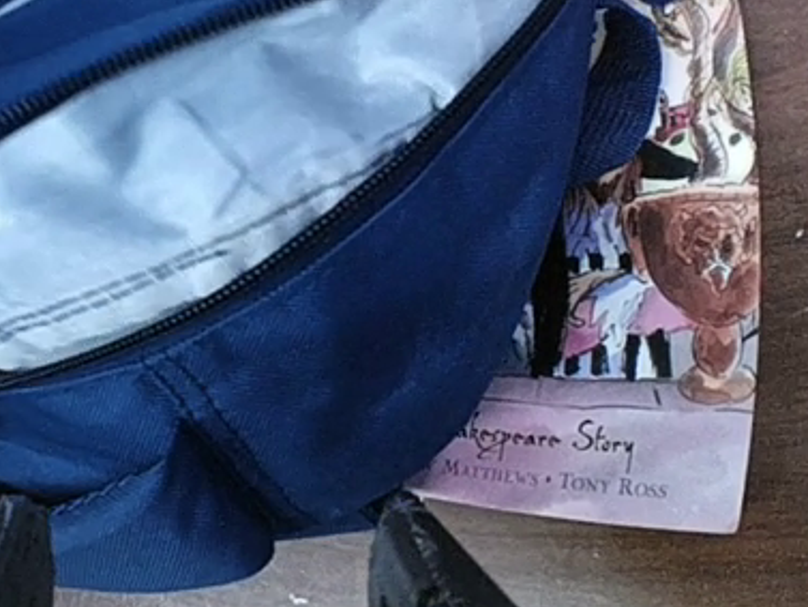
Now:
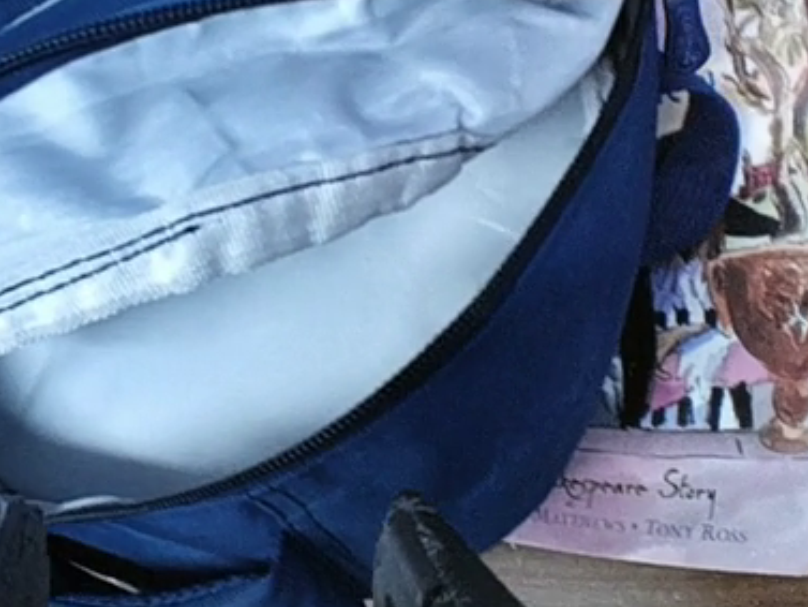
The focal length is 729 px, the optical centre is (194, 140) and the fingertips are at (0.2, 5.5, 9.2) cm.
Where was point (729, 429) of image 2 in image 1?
[646, 378]
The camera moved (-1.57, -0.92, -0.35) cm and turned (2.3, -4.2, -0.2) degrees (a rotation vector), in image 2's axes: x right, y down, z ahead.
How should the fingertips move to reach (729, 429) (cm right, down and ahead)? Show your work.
Match in image 1: (646, 378)
Lens distortion: too large to triangulate
Estimated depth ≈ 14.1 cm
Right of the camera ≈ 13.7 cm
Down from the camera ≈ 7.4 cm
Offset = (right, down, depth) - fingertips = (13.7, 7.4, 14.1) - (0.2, 5.5, 9.2) = (13.5, 1.9, 4.9) cm
Is that point where the fingertips would close? no
